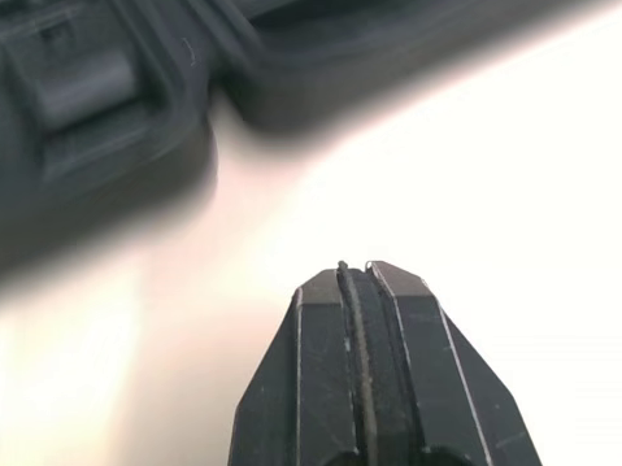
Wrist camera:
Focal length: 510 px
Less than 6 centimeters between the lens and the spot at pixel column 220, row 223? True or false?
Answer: False
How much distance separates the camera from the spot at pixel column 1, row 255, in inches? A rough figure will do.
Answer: The camera is 4 inches from the spot at pixel column 1, row 255.
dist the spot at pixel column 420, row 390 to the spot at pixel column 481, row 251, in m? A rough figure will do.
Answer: About 0.06 meters apart.
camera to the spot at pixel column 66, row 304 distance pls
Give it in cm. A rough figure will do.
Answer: 11 centimeters, roughly.
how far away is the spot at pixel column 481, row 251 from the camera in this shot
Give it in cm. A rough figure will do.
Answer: Its depth is about 11 centimeters.
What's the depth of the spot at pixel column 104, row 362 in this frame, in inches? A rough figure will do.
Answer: I'd say 4 inches.
